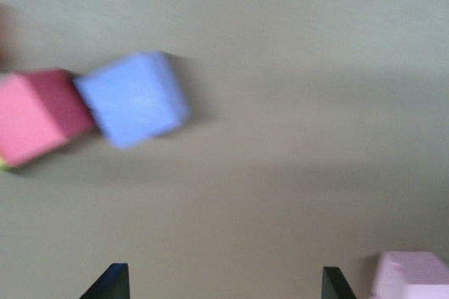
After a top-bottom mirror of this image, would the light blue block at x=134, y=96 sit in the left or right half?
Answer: left
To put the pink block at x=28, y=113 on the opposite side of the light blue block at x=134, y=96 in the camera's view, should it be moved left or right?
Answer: right
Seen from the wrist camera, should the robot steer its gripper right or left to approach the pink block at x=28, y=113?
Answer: left
